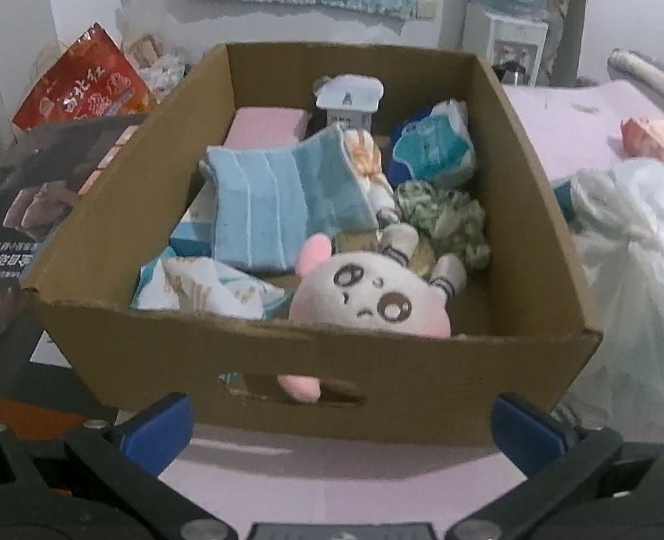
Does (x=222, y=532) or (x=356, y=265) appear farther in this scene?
(x=356, y=265)

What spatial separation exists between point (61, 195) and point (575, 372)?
61.4 centimetres

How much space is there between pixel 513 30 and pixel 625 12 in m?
0.704

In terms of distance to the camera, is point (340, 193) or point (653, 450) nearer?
point (653, 450)

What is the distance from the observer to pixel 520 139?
0.983ft

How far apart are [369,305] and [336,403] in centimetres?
5.5

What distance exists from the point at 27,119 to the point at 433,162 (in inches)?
49.70

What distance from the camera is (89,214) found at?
0.257 meters

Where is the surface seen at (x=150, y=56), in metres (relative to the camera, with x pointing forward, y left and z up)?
(1.567, 0.703, 0.829)

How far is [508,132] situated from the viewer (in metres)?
0.318

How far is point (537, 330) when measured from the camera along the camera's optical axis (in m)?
0.236

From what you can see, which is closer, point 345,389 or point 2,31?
point 345,389

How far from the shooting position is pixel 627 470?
0.245ft

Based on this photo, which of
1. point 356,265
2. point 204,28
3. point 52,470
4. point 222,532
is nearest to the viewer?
point 222,532

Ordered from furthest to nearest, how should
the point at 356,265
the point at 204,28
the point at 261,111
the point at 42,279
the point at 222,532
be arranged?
the point at 204,28
the point at 261,111
the point at 356,265
the point at 42,279
the point at 222,532

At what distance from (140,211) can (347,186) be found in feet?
0.532

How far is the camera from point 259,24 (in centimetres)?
164.7

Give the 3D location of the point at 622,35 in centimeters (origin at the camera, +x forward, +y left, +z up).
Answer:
(163.0, -133.0, 110.0)

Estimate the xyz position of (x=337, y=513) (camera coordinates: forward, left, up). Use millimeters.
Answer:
(237, -3, -137)

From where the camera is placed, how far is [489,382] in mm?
206

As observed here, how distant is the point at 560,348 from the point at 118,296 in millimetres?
271

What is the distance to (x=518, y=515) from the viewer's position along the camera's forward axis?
2.41 inches

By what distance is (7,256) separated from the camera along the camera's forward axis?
464mm
